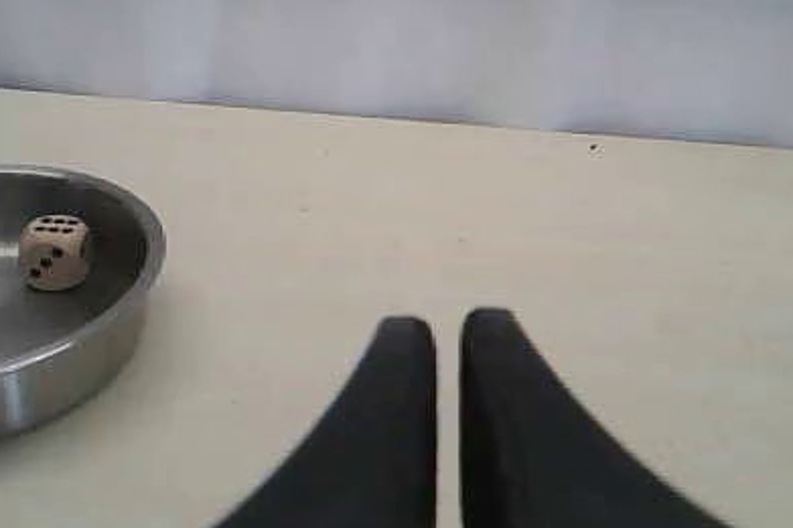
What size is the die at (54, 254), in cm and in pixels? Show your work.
Real size ≈ 3.7 cm
Opposite edges: (54, 216), (54, 291)
Apparent size = 291 - 216 = 75 px
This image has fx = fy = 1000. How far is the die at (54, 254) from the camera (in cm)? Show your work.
Distance = focal length · real size / apparent size = 1000 · 3.7 / 75 = 49.3 cm
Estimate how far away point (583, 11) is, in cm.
68.6
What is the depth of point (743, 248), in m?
0.596
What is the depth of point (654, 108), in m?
0.720
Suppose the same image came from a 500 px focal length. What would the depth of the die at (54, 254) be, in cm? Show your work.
Distance = focal length · real size / apparent size = 500 · 3.7 / 75 = 24.7 cm
